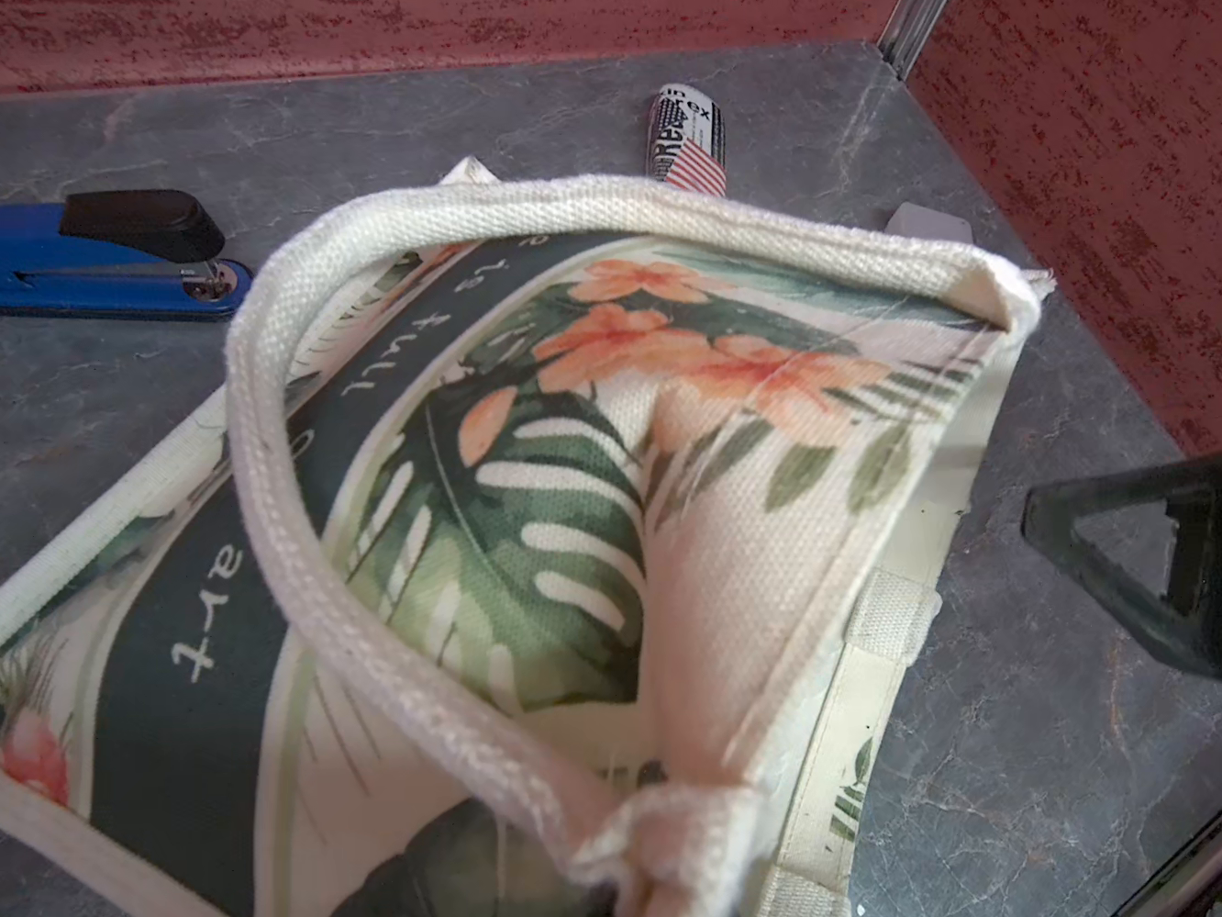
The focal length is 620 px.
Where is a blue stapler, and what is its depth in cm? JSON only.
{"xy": [105, 256], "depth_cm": 32.6}
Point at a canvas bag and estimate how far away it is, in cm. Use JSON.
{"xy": [534, 366], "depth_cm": 13.5}
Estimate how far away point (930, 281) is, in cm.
15.3
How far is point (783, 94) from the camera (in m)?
0.59
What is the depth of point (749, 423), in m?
0.11
